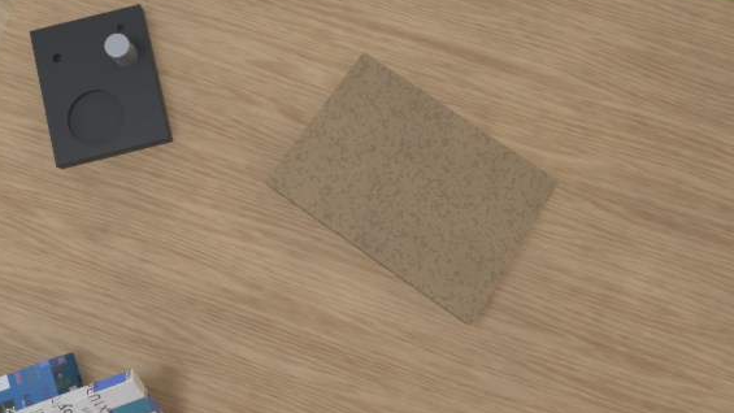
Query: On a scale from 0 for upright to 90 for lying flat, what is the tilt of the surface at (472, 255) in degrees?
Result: approx. 80°
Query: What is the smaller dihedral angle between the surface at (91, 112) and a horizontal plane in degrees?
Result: approx. 0°
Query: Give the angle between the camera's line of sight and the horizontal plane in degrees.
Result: approx. 84°
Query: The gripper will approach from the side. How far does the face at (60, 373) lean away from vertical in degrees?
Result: approx. 0°
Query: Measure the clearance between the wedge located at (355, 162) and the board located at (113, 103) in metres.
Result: approx. 0.067 meters
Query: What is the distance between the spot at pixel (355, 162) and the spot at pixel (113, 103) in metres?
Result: approx. 0.158 meters
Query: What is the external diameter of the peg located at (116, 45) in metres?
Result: approx. 0.015 meters
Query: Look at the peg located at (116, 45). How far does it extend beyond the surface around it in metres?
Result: approx. 0.020 meters
